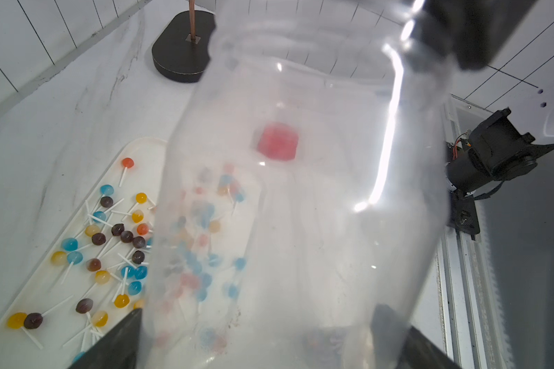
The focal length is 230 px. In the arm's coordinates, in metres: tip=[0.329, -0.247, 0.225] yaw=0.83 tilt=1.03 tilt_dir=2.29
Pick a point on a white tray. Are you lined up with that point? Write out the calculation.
White tray: pixel (15, 368)
Spot straight below the gripper: (226, 332)
Error right in the picture ≈ -0.197 m
Error up in the picture ≈ -0.027 m
Picture right, in the arm's axes = (cos(yaw), sin(yaw)) = (cos(0.83), sin(0.83)) = (0.675, 0.738)
Picture up, in the arm's axes = (-sin(yaw), cos(yaw)) = (-0.738, 0.675)
Move = error right * picture right + error up * picture up = -0.197 * (0.675, 0.738) + (-0.027) * (-0.738, 0.675) = (-0.113, -0.164) m
New position = tip + move = (0.329, -0.247) + (-0.113, -0.164) = (0.216, -0.411) m
Length of the move = sqrt((-0.113)^2 + (-0.164)^2) = 0.199 m
Lined up (within 0.02 m)? 0.199 >= 0.02, so no
